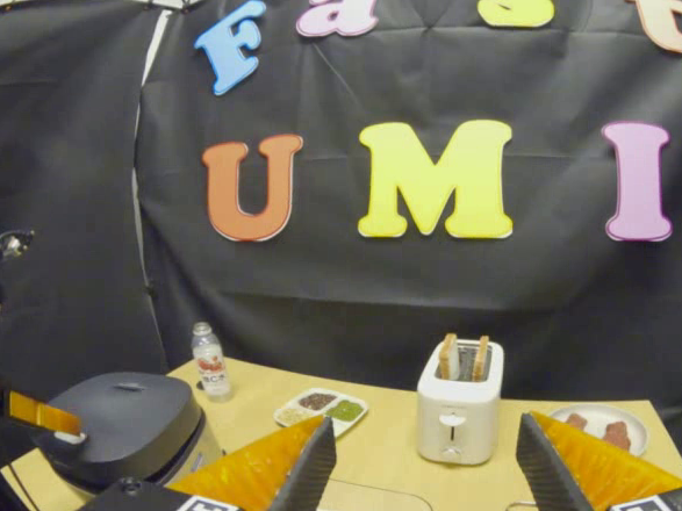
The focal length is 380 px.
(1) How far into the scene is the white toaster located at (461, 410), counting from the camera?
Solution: Around 45.7 cm.
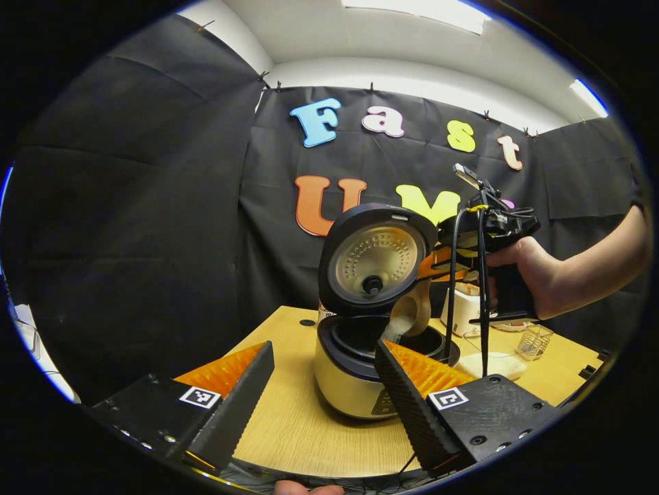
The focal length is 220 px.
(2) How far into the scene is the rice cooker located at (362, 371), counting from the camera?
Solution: Around 22.5 cm.
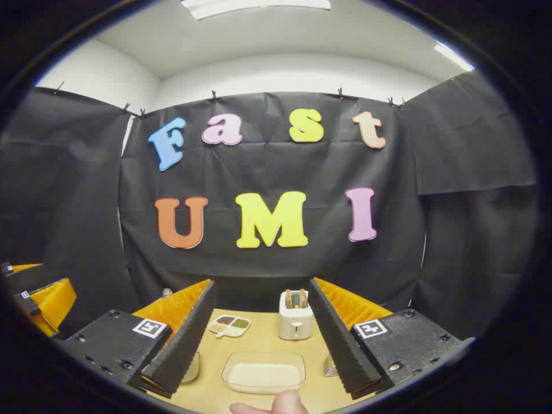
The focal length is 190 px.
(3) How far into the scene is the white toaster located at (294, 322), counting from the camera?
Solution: Around 50.0 cm.
